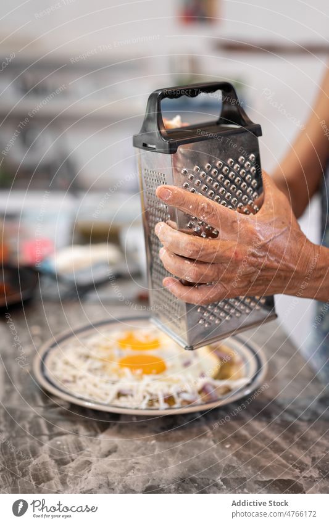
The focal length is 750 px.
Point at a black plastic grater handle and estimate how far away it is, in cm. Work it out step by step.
Pixel: (187, 134)
Opposite edges: (134, 135), (241, 105)
Size in pixels = √((241 - 134)² + (135 - 105)²) = 111 px
True size ≈ 9.7 cm
Distance = focal length × true size / size in pixels = 750 × 9.7 / 111 = 65.5 cm
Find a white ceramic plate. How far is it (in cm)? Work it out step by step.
Pixel: (231, 342)
Opposite edges: (33, 365), (265, 374)
Size in pixels = √((265 - 33)² + (374 - 365)²) = 232 px
True size ≈ 25.7 cm
Distance = focal length × true size / size in pixels = 750 × 25.7 / 232 = 83.1 cm
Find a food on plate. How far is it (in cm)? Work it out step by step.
Pixel: (144, 369)
Opposite edges: (48, 363), (246, 378)
Size in pixels = √((246 - 48)² + (378 - 363)²) = 199 px
True size ≈ 21.6 cm
Distance = focal length × true size / size in pixels = 750 × 21.6 / 199 = 81.4 cm
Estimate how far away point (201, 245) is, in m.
0.638
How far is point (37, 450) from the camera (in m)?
0.711
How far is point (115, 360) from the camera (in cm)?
83.2
